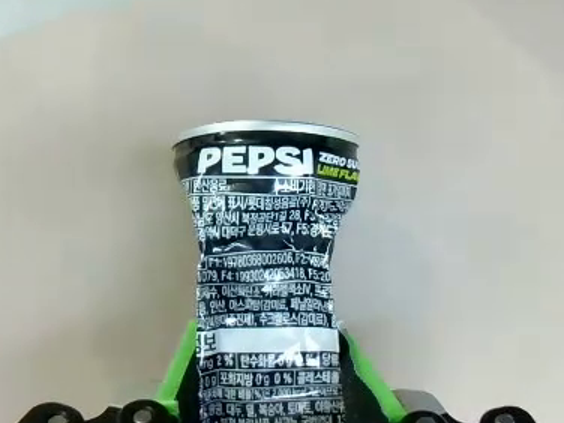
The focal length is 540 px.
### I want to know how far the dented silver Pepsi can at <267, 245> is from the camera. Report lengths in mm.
132 mm

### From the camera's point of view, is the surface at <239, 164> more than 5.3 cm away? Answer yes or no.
yes

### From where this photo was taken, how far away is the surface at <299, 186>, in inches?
5.2 in

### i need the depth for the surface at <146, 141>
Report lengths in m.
0.182 m

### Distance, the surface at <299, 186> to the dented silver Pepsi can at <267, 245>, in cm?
1.6 cm

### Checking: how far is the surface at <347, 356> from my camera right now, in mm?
131 mm

